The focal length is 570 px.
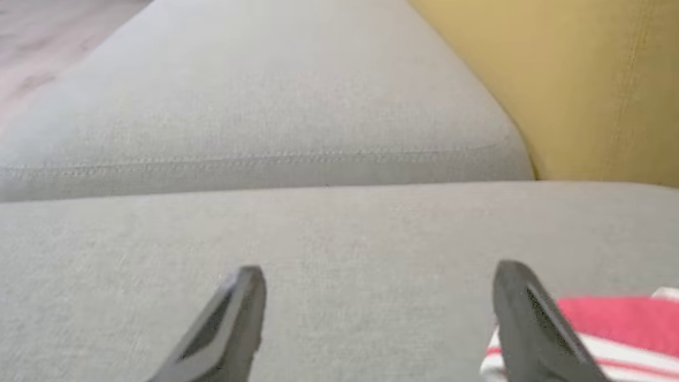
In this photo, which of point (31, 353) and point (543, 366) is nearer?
point (543, 366)

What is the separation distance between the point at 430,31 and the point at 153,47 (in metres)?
0.41

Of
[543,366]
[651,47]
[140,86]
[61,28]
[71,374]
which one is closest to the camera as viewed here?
[543,366]

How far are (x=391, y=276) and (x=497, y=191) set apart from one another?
0.456ft

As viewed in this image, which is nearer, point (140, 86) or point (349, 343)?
point (349, 343)

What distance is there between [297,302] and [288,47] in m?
0.54

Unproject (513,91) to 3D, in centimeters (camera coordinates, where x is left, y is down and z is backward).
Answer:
(-20.9, -11.9, -68.2)

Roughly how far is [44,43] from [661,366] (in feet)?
8.45

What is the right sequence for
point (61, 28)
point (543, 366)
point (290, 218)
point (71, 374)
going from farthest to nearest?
point (61, 28) > point (290, 218) > point (71, 374) > point (543, 366)

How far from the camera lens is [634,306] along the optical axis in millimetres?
182

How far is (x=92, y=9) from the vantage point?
9.558ft

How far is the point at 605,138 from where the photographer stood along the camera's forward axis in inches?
20.48

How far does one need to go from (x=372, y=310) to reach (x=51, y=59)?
217.7 cm

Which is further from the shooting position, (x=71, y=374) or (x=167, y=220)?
(x=167, y=220)

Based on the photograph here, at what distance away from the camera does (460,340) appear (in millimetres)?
244

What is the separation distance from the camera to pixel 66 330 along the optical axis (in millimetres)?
254

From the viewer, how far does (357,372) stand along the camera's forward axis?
0.23 meters

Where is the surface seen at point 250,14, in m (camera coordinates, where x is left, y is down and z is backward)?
(0.137, -0.273, -0.919)

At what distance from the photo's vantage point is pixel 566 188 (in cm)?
40.6

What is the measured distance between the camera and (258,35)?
2.666 ft

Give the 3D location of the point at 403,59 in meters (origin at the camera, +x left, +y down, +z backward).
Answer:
(-0.082, -0.166, -0.736)

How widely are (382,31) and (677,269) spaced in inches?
24.91

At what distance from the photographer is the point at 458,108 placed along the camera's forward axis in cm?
60.4
